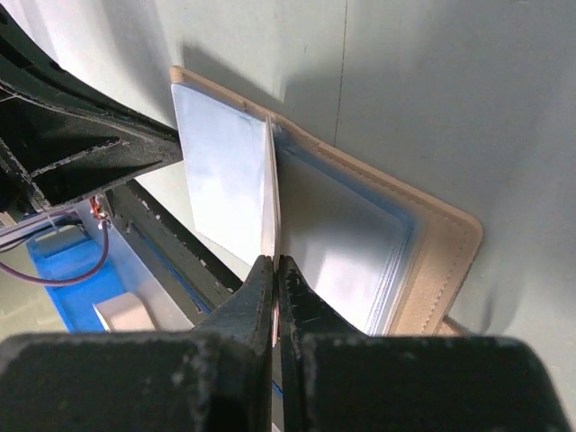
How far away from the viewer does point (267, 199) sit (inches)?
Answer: About 6.3 inches.
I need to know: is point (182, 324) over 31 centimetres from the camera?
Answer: Yes.
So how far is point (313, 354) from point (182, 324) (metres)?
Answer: About 0.437 metres.
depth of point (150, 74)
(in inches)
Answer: About 9.0 inches.
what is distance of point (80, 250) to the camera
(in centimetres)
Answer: About 76.2 centimetres.
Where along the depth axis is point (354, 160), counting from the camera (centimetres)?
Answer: About 12.8 centimetres.
